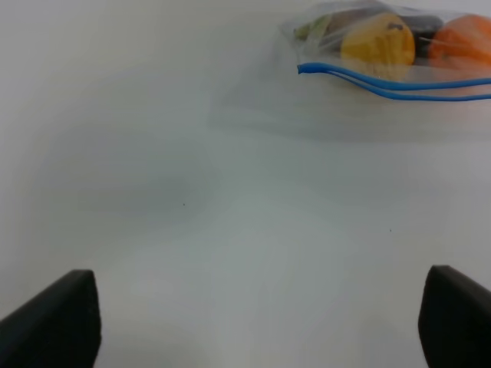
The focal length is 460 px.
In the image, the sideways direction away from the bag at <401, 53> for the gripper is left.
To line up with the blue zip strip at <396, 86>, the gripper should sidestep right.
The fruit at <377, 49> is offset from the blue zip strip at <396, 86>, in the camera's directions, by 2.1 cm to the left, 3.6 cm up and 0.7 cm back.
